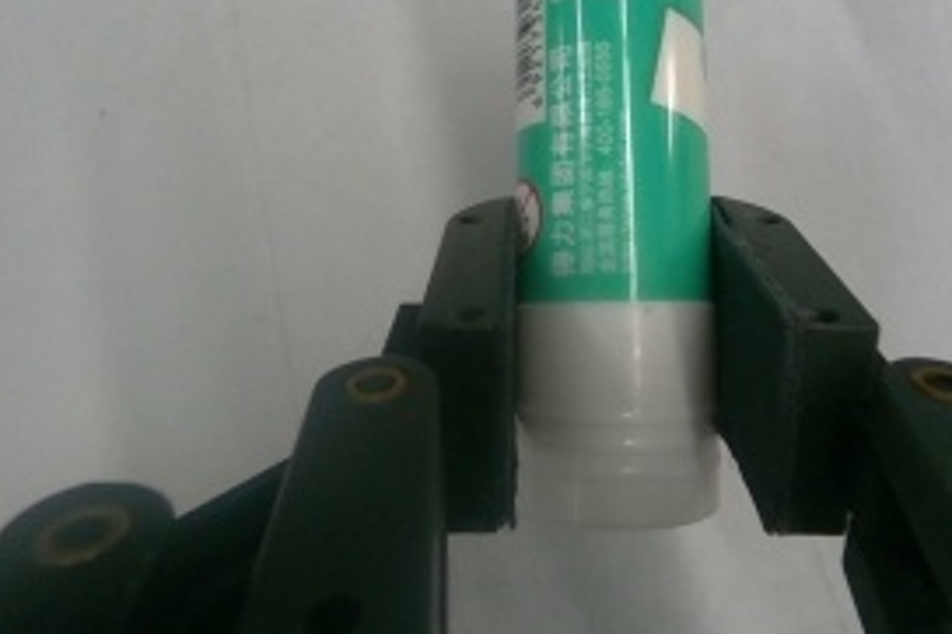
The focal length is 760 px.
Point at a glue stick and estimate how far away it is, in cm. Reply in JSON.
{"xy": [610, 68], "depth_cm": 7.8}
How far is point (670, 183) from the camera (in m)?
0.08
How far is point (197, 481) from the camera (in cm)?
15.2
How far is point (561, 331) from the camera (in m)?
0.08
